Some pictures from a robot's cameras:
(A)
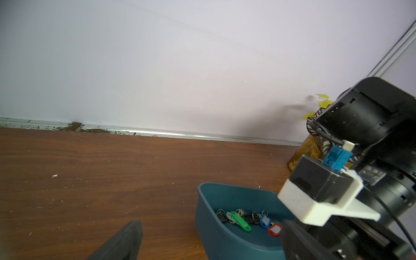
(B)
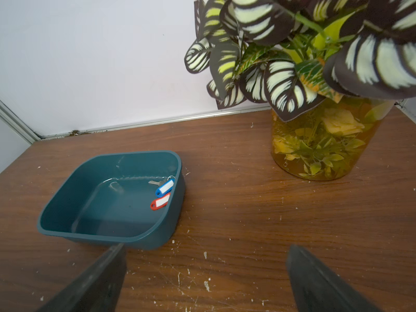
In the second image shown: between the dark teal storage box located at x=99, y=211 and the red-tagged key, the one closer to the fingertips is the red-tagged key.
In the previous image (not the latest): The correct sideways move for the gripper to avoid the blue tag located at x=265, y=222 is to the left.
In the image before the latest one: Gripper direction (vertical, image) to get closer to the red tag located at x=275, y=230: down.
